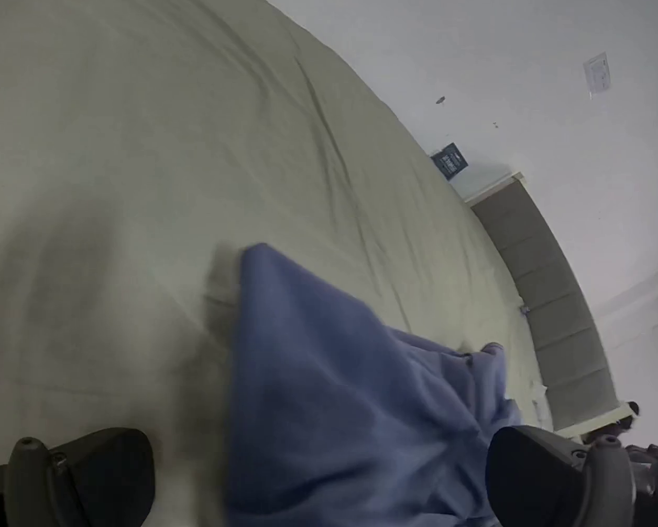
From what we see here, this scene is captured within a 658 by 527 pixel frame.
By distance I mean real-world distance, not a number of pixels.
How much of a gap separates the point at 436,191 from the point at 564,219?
1484mm

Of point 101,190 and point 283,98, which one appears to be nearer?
point 101,190

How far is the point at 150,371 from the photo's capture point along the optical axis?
84 millimetres

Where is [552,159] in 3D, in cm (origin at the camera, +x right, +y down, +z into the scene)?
(115.5, -56.2, 121.4)

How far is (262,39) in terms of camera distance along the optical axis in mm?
253

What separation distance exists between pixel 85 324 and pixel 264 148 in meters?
0.152

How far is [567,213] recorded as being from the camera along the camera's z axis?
1.500 metres

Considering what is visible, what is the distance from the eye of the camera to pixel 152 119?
0.119m

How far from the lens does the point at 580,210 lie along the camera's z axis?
145.0 centimetres

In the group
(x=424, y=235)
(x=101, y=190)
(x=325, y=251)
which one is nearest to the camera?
(x=101, y=190)

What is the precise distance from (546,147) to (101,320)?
5.553 feet

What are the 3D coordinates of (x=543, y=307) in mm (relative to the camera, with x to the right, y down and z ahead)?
(882, 162, 1014)

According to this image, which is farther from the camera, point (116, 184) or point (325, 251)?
point (325, 251)

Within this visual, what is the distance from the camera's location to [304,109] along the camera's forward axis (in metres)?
0.260

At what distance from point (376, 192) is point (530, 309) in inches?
42.72

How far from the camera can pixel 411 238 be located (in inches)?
14.98

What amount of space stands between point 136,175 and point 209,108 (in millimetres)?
76

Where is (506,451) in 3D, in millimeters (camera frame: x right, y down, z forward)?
(52, 53, 64)

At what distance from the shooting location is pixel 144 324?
0.293 ft

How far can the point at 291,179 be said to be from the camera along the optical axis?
0.199 m

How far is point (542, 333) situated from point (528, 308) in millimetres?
120

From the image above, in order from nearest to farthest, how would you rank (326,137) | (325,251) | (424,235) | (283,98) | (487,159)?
(325,251) → (283,98) → (326,137) → (424,235) → (487,159)

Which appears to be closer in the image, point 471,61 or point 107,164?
point 107,164
